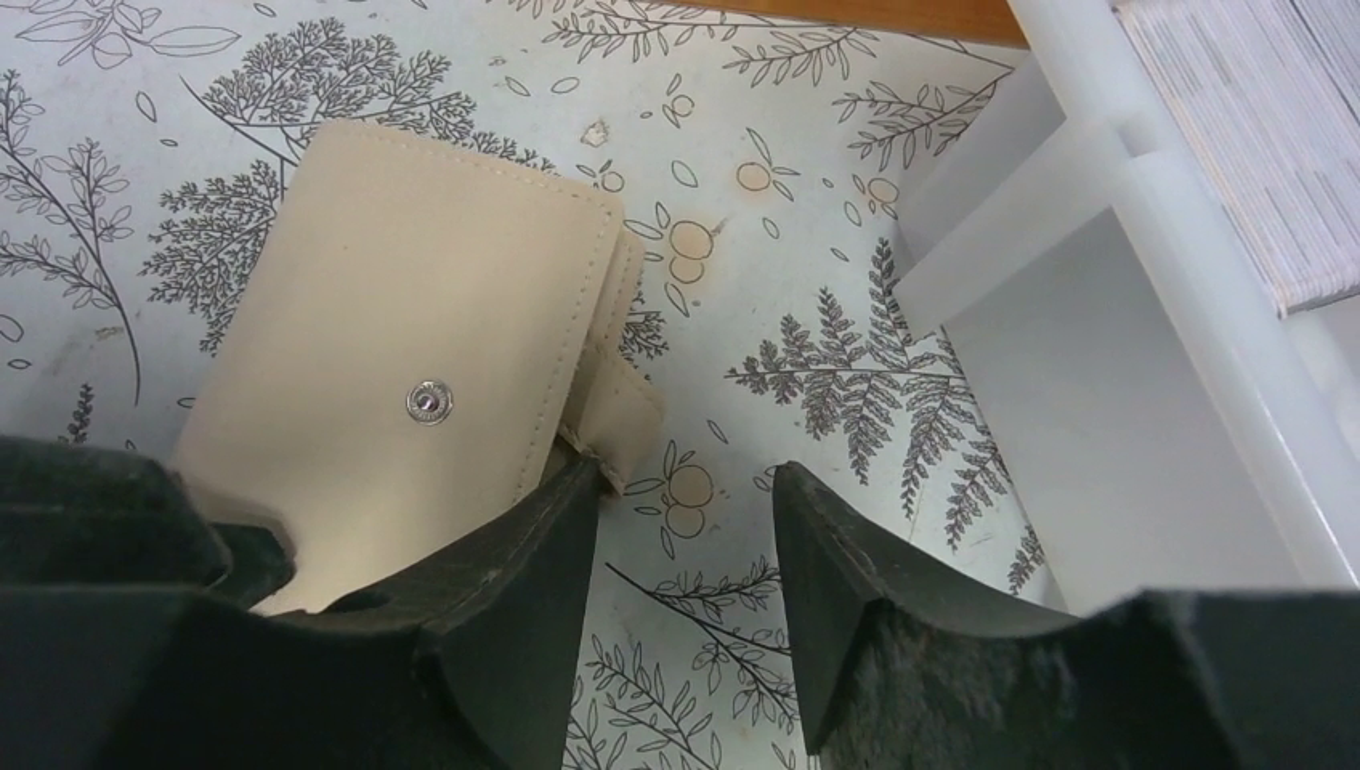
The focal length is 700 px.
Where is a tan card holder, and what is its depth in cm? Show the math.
Position in the image: (417, 356)
Endpoints: (237, 315), (623, 484)
Size in the image = sqrt((623 - 237)^2 + (484 - 315)^2) = 421 px
Physical size ≈ 8.7 cm
Depth = focal length * physical size / size in the image = 700 * 8.7 / 421 = 14.5 cm
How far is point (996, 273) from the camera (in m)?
0.129
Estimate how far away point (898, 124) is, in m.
0.183
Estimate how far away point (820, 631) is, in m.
0.096
